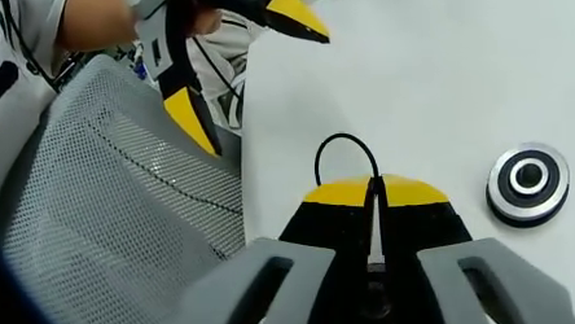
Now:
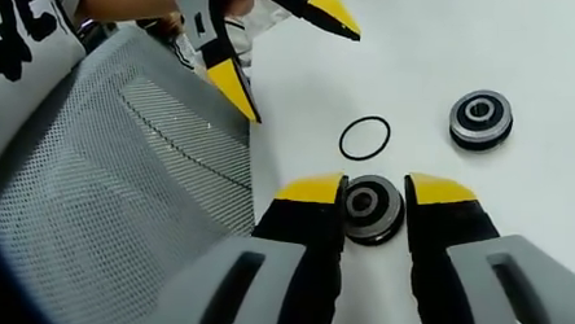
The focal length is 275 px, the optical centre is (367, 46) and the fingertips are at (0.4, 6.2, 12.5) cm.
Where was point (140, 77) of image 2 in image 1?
[113, 115]
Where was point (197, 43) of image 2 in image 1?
[155, 72]
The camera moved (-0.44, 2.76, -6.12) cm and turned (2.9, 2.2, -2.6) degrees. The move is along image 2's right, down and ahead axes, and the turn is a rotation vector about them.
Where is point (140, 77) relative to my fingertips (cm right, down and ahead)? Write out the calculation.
In image 1: (113, 115)
Lens distortion: too large to triangulate
Depth by eye ≈ 21.2 cm
Right of the camera ≈ -23.7 cm
Down from the camera ≈ 3.1 cm
Offset = (right, down, depth) - fingertips = (-23.7, 3.1, 21.2) - (0.4, 6.2, 12.5) = (-24.1, -3.1, 8.7) cm
If I closed now, would that point be between the fingertips? no
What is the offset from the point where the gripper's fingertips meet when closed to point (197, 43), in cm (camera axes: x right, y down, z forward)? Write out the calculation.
In image 1: (155, 72)
Lens distortion: too large to triangulate
Depth by eye ≈ 17.7 cm
Right of the camera ≈ -12.7 cm
Down from the camera ≈ -0.3 cm
Offset = (right, down, depth) - fingertips = (-12.7, -0.3, 17.7) - (0.4, 6.2, 12.5) = (-13.1, -6.5, 5.2) cm
If I closed now, would that point be between the fingertips? no
